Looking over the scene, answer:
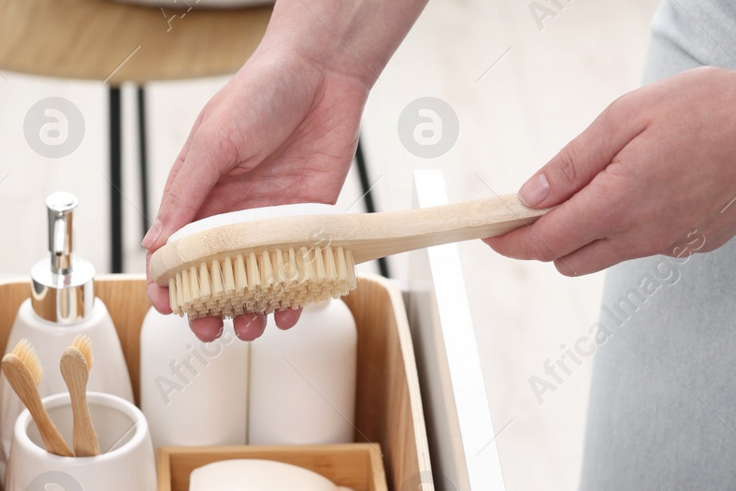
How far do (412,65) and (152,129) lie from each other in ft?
1.64

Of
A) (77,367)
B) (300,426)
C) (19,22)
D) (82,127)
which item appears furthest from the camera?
(82,127)

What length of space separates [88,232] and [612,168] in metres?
1.32

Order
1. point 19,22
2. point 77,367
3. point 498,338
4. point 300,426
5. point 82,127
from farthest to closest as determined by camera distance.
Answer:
point 82,127 > point 498,338 > point 19,22 > point 300,426 > point 77,367

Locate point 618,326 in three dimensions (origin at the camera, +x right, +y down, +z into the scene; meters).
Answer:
(0.15, 0.05, 0.81)

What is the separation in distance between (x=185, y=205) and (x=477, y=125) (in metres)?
1.58

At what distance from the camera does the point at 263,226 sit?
0.54 meters

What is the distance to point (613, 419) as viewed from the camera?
80cm

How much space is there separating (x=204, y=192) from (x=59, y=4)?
0.67m

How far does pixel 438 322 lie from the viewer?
0.66 meters

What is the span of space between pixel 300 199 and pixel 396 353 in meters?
0.10

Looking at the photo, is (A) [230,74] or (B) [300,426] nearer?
(B) [300,426]

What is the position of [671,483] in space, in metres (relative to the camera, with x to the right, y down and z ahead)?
(0.18, 0.14, 0.76)

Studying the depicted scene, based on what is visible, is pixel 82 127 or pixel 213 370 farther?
pixel 82 127

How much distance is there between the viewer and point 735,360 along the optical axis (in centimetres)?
73

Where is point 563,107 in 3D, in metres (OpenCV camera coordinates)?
(0.33, -0.24, 2.27)

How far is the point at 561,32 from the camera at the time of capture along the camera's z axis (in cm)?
251

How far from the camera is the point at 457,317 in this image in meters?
0.67

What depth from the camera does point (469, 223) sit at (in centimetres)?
57

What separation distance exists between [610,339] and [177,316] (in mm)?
298

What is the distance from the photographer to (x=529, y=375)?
1655 millimetres

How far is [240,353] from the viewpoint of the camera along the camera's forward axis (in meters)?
0.68
